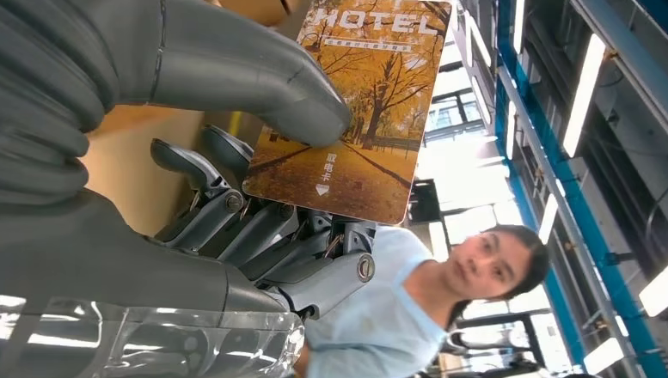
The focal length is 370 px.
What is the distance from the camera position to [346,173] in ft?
0.426

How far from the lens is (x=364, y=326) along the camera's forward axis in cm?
83.7

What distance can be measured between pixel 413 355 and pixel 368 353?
9.8 cm

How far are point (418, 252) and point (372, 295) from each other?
161mm

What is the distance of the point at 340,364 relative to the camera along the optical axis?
0.826 m

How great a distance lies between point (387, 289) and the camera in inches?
34.02

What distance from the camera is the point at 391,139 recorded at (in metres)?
0.129

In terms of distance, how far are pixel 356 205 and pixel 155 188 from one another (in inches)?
16.44

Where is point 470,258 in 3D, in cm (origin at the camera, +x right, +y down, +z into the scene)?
(28.7, 14.5, 76.8)

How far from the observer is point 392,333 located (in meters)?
0.818

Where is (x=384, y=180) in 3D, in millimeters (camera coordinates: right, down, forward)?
(17, -3, 127)

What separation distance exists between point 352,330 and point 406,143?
790mm

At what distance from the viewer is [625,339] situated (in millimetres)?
2855

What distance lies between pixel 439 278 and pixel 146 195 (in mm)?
631

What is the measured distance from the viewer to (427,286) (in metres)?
0.849

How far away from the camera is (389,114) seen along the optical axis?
0.430ft

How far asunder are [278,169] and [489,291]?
0.745m

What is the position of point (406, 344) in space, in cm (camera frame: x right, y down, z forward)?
(15.9, 34.3, 80.7)
